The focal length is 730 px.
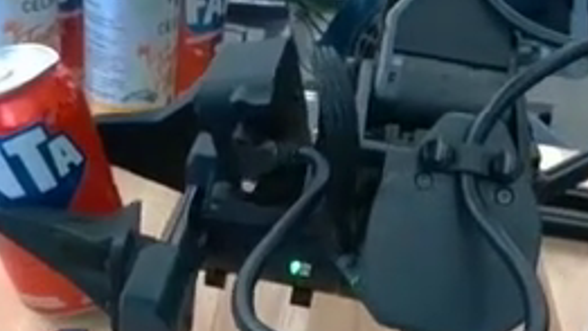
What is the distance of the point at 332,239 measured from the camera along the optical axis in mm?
298

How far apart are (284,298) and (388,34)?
33.3cm

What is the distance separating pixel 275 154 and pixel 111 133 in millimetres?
122

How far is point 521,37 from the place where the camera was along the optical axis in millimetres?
343

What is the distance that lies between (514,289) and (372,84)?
12.3 cm

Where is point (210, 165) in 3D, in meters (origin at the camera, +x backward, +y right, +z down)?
(-0.319, -0.036, 0.001)

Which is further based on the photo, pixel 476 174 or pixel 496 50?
pixel 496 50

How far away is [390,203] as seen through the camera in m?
0.249

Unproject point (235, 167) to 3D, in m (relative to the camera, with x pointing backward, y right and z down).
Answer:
(-0.298, -0.024, 0.001)

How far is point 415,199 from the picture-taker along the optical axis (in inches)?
9.83

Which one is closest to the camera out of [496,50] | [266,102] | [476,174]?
[476,174]

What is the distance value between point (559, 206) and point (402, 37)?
0.498 meters

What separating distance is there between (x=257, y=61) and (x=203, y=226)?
0.074 meters

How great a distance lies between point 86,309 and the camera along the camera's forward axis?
366 millimetres

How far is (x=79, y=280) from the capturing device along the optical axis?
309 mm

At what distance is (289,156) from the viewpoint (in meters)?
0.294

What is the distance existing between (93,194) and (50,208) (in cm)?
2.4

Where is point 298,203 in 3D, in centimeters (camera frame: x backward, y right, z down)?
(-29.1, 0.2, 1.6)

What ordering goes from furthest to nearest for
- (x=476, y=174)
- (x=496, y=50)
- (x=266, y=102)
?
1. (x=496, y=50)
2. (x=266, y=102)
3. (x=476, y=174)

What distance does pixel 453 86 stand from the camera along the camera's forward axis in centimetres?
32.7

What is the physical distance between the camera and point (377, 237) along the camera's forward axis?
24.6cm
